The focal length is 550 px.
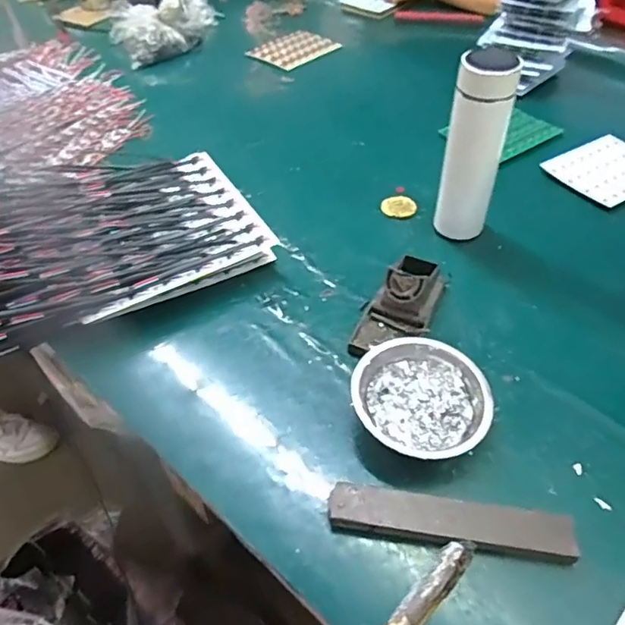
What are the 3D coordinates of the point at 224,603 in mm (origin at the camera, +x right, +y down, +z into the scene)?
(-165, 547, 1032)

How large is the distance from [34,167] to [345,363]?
1.881 ft

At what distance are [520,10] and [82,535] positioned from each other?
4.015ft

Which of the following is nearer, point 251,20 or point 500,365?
point 500,365

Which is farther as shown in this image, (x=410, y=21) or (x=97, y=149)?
(x=410, y=21)

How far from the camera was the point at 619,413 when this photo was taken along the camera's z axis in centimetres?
55.4

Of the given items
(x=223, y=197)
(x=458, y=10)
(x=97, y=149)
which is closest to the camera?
(x=223, y=197)

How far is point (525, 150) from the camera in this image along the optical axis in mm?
890

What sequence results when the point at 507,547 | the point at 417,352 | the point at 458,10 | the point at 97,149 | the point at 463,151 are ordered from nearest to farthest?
the point at 507,547
the point at 417,352
the point at 463,151
the point at 97,149
the point at 458,10

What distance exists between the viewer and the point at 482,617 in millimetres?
416

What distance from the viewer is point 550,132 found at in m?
0.910

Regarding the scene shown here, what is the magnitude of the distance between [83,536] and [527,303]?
87.1 cm

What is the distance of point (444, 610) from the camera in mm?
415

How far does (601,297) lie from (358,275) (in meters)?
0.295

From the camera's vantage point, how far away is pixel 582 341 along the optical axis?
0.621 m

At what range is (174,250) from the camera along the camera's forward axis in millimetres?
630

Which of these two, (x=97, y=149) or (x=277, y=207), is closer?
(x=277, y=207)

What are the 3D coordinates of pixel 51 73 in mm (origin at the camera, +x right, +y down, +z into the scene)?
(-456, -418, 957)

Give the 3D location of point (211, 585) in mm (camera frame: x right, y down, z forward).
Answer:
(-190, 514, 1031)

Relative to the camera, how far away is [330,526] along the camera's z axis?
1.521 ft

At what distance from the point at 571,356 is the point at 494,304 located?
0.103 metres

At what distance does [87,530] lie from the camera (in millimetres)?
1012

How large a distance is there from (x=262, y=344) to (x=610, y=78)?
945 millimetres
